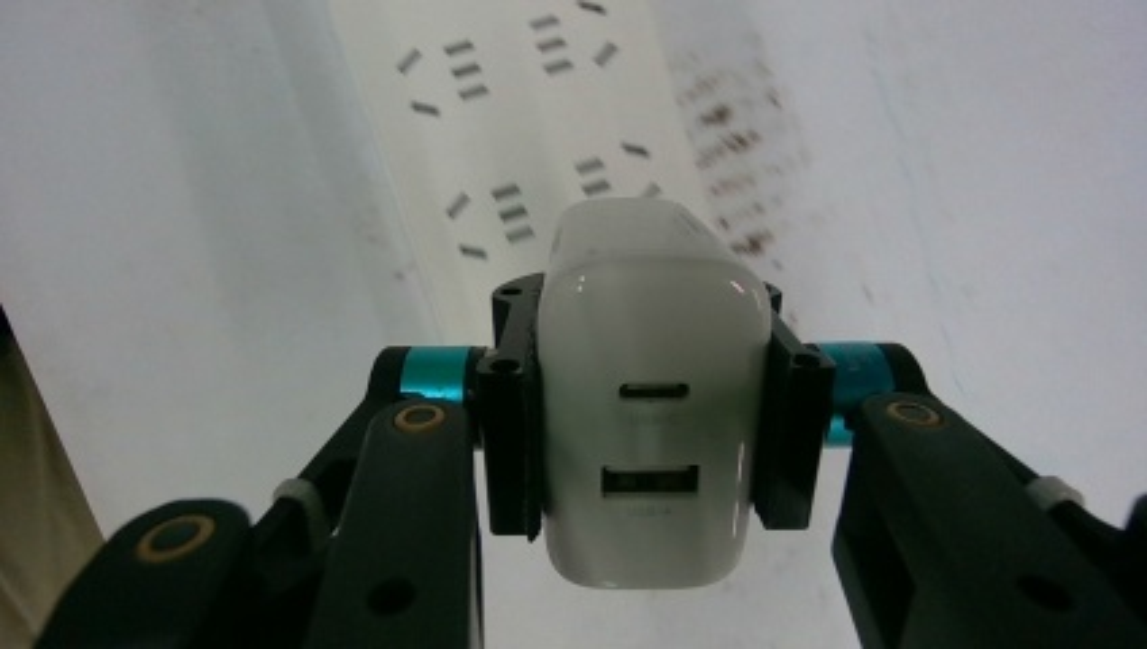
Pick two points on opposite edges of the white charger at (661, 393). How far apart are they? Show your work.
Actual size ≈ 3.1 cm
Opposite edges: (545, 393), (761, 393)
Size in the image = 761 - 545 = 216 px
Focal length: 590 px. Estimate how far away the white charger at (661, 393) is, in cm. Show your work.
Depth = focal length * actual size / size in the image = 590 * 3.1 / 216 = 8.5 cm
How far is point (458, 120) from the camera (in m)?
0.166
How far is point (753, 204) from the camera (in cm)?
20.4
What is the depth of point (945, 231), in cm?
21.1
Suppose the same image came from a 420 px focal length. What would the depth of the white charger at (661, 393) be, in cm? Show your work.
Depth = focal length * actual size / size in the image = 420 * 3.1 / 216 = 6.0 cm
